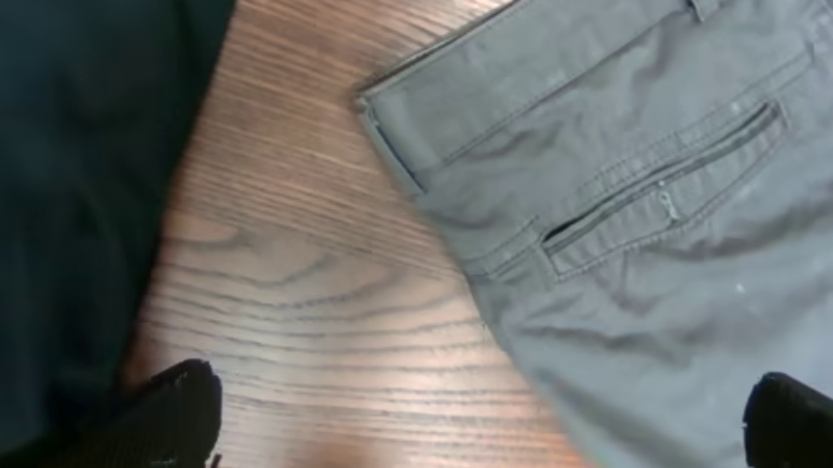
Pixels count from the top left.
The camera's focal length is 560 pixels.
the grey garment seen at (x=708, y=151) depth from viewpoint = 268 millimetres
the grey garment sideways distance from gripper = right: 107 millimetres
